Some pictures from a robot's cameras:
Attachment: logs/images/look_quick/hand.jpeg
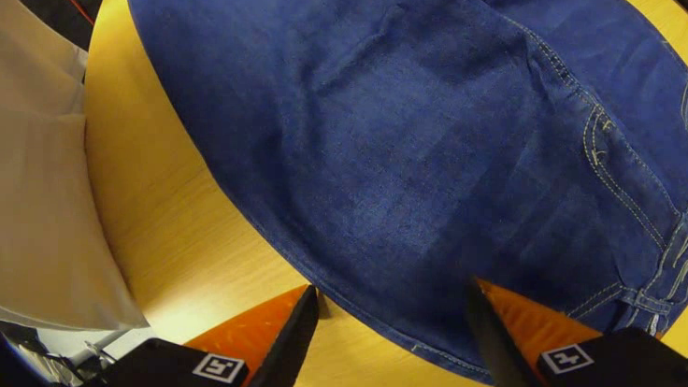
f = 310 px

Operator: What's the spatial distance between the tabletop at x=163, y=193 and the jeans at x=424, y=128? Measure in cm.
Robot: 18.4
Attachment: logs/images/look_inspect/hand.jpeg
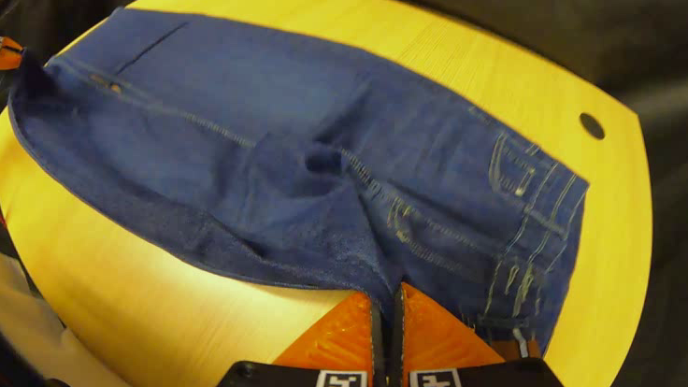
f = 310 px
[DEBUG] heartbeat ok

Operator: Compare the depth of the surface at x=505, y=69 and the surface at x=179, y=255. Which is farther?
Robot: surface at x=505, y=69
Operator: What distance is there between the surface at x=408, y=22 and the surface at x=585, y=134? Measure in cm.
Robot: 35.9
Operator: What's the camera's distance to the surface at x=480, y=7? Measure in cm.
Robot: 44.6
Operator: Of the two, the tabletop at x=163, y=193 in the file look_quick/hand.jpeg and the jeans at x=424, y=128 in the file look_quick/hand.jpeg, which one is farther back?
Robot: tabletop
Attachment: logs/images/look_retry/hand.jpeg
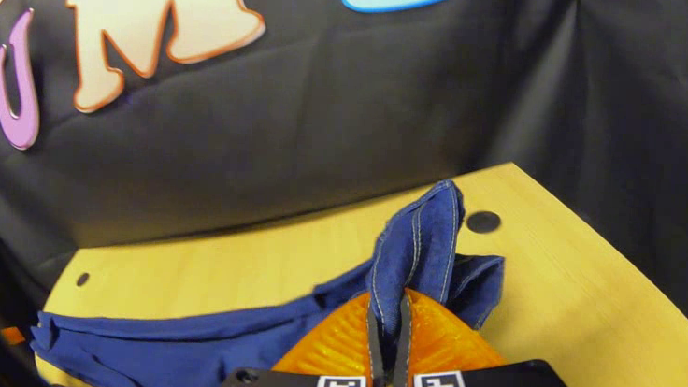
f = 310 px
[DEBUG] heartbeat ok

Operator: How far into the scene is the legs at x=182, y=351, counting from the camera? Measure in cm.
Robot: 28.9
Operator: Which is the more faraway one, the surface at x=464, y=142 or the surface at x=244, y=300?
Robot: surface at x=464, y=142
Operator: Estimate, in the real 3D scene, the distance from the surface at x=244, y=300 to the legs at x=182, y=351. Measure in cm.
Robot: 12.6
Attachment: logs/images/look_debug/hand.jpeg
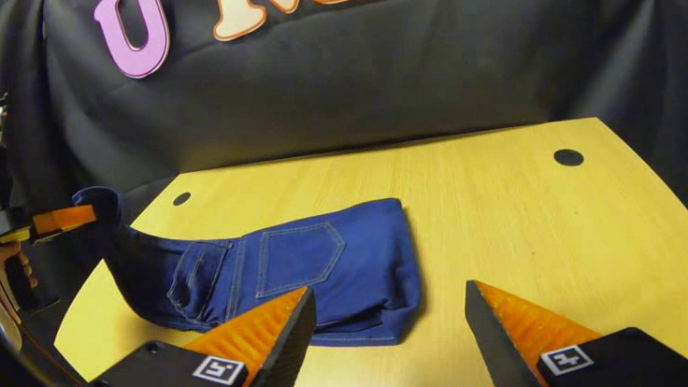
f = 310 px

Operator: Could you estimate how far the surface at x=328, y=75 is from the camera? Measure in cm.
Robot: 53.1
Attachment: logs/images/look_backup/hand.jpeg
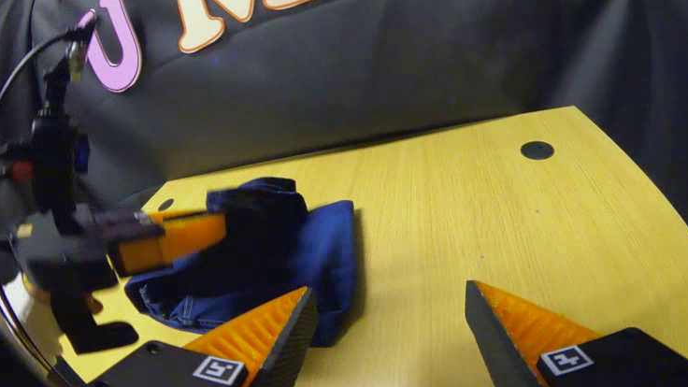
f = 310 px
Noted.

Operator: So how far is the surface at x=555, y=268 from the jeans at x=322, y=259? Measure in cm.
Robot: 27.0
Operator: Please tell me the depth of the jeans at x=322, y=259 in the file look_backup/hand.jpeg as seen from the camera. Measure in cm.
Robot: 36.6
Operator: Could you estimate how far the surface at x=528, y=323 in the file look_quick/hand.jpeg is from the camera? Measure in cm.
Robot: 9.5
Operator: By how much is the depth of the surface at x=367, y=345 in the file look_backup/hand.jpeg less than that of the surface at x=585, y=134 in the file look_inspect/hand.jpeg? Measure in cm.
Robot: 6.1
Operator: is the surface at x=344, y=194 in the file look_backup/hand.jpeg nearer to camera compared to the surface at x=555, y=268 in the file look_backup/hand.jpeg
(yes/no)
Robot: No
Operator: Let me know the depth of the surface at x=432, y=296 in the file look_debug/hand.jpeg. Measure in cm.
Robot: 32.2
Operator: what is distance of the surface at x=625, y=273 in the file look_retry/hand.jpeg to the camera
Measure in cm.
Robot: 24.9
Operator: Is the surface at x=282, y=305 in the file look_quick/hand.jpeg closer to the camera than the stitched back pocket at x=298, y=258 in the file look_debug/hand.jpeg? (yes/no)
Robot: Yes
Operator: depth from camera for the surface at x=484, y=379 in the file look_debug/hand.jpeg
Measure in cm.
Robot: 21.3
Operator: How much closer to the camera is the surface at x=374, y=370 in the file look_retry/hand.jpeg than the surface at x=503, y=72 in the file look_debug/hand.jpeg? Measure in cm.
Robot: 39.5
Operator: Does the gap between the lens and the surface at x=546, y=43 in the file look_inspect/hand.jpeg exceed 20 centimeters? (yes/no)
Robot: Yes
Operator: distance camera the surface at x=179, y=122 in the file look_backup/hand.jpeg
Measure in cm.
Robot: 63.0
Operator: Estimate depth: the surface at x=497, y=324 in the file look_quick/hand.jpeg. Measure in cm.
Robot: 10.0
